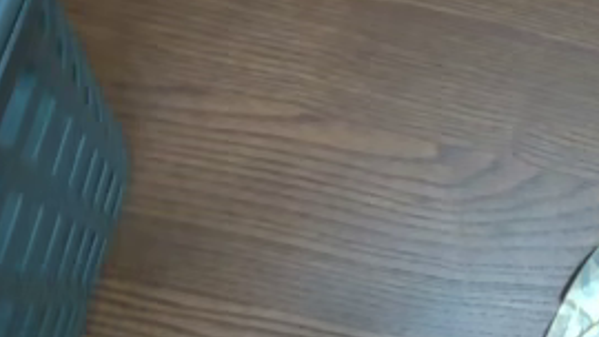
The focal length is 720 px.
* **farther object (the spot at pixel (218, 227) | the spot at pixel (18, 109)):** spot at pixel (218, 227)
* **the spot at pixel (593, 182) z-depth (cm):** 44.1
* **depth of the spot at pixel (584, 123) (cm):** 45.1
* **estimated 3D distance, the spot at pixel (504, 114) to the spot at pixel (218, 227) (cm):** 19.2
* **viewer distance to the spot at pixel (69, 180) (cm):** 32.8
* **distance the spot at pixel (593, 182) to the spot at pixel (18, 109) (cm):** 33.3
